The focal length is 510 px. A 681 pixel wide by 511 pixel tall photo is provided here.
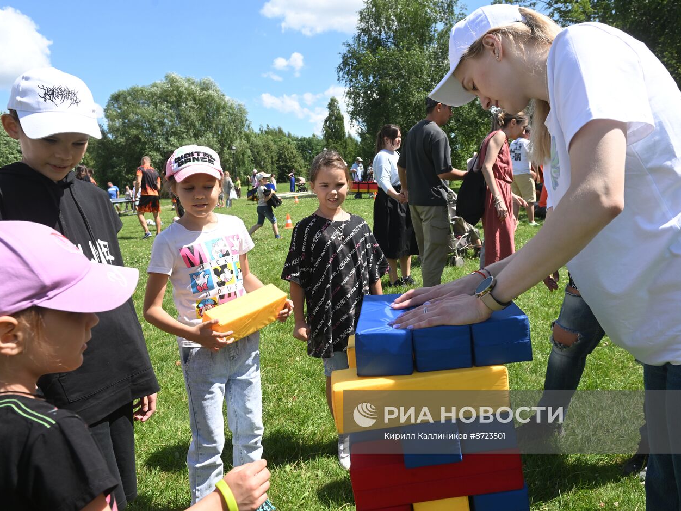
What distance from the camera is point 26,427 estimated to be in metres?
1.21

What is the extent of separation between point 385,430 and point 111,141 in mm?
60425

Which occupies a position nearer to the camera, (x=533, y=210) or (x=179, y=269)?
(x=179, y=269)

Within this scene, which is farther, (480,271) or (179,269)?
(179,269)

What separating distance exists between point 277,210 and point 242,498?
20.9m

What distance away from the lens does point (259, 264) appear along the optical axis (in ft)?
31.8

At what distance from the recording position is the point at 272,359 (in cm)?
509

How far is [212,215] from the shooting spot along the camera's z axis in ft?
9.93

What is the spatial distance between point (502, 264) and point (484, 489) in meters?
0.86

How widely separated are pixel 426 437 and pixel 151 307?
166 cm

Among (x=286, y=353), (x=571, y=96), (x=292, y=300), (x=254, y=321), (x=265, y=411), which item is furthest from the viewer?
(x=286, y=353)

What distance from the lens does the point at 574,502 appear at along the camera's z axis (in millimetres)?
2798

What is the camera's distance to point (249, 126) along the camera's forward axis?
175ft

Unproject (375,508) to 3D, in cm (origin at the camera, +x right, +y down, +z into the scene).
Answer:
(13, 94, 189)

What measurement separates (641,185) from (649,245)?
17cm

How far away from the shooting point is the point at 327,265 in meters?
3.15

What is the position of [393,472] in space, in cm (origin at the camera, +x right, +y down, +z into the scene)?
(19, 79, 186)

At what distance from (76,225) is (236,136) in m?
51.1

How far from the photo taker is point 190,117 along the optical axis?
1952 inches

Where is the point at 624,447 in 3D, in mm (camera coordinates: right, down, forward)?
(1835, 1239, 3262)

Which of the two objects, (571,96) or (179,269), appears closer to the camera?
(571,96)

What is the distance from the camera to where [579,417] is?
11.7 ft

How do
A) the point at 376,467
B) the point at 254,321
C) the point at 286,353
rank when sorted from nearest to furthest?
the point at 376,467 < the point at 254,321 < the point at 286,353
